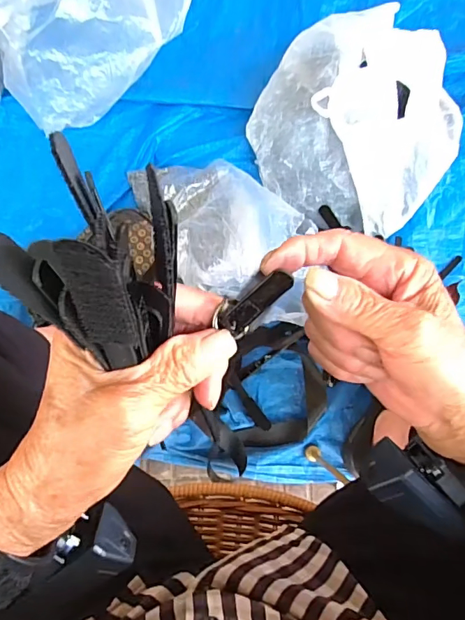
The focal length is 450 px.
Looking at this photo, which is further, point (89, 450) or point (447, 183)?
point (447, 183)

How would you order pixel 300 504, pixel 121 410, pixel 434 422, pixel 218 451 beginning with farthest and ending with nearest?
pixel 218 451 → pixel 300 504 → pixel 434 422 → pixel 121 410

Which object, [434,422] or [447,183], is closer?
[434,422]

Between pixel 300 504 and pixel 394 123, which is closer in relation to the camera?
pixel 300 504

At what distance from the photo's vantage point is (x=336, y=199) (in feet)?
2.20

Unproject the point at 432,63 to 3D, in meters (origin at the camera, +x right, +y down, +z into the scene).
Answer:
(0.242, -0.298, 0.542)

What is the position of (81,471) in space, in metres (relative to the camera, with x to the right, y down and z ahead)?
(-0.062, 0.067, 0.187)

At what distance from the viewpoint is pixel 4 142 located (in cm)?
70.6

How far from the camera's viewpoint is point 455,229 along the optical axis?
28.23 inches

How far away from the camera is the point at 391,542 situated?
0.35 m

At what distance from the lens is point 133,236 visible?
0.65 m

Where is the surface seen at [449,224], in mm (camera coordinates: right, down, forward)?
(346, -137, 718)

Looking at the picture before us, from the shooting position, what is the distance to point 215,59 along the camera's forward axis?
73.2cm

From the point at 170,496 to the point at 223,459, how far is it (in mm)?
279

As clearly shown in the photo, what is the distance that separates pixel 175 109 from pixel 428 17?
439mm

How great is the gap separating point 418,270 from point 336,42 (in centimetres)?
54.7

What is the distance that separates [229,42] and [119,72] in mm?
194

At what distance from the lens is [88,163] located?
2.368ft

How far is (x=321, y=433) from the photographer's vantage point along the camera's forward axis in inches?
27.27

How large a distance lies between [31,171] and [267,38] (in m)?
0.43

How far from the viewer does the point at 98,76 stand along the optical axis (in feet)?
2.12

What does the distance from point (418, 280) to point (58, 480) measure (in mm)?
188

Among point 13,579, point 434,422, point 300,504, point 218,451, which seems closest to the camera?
point 13,579
